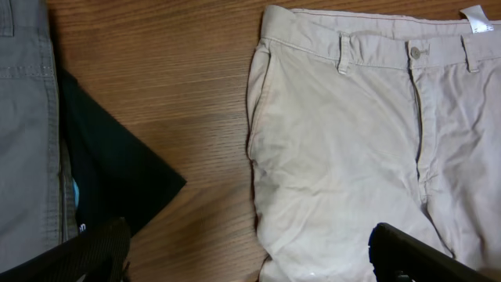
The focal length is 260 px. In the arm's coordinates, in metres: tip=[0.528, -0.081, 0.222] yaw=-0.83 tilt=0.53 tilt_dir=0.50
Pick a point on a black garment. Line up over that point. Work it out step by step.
Black garment: at (129, 183)
Where the gripper would land: (225, 178)
Gap right in the image ≈ -0.114 m
Gap up in the image ≈ -0.006 m
Image right, in the arm's axes = (cos(yaw), sin(yaw)) = (cos(-0.83), sin(-0.83)) = (0.675, -0.738)
Image up, in the arm's axes = (-sin(yaw), cos(yaw)) = (0.738, 0.675)
Move = gap right × image right + gap up × image up = -0.114 × (0.675, -0.738) + (-0.006) × (0.738, 0.675) = (-0.081, 0.080) m
Target = tip + move = (0.528, -0.081) + (-0.081, 0.080) = (0.447, -0.001) m
Length of the move = √((-0.081)² + 0.080²) = 0.114 m
Lined up already (within 0.02 m)? 0.114 ≥ 0.02, so no
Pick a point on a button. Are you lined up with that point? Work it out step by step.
Button: at (415, 51)
Where the gripper would land: (225, 178)
Gap right in the image ≈ 0.267 m
Gap up in the image ≈ 0.180 m
Image right, in the arm's axes = (cos(yaw), sin(yaw)) = (cos(-0.83), sin(-0.83)) = (0.675, -0.738)
Image up, in the arm's axes = (-sin(yaw), cos(yaw)) = (0.738, 0.675)
Move = gap right × image right + gap up × image up = 0.267 × (0.675, -0.738) + 0.180 × (0.738, 0.675) = (0.313, -0.076) m
Target = tip + move = (0.528, -0.081) + (0.313, -0.076) = (0.841, -0.157) m
Length of the move = √(0.313² + (-0.076)²) = 0.322 m
Lined up (within 0.02 m)? 0.322 ≥ 0.02, so no
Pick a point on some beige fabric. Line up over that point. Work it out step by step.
Beige fabric: at (374, 144)
Where the gripper would land: (225, 178)
Gap right in the image ≈ 0.204 m
Gap up in the image ≈ 0.045 m
Image right, in the arm's axes = (cos(yaw), sin(yaw)) = (cos(-0.83), sin(-0.83)) = (0.675, -0.738)
Image up, in the arm's axes = (-sin(yaw), cos(yaw)) = (0.738, 0.675)
Move = gap right × image right + gap up × image up = 0.204 × (0.675, -0.738) + 0.045 × (0.738, 0.675) = (0.171, -0.120) m
Target = tip + move = (0.528, -0.081) + (0.171, -0.120) = (0.699, -0.201) m
Length of the move = √(0.171² + (-0.120)²) = 0.209 m
Lined up already (within 0.02 m)? 0.209 ≥ 0.02, so no
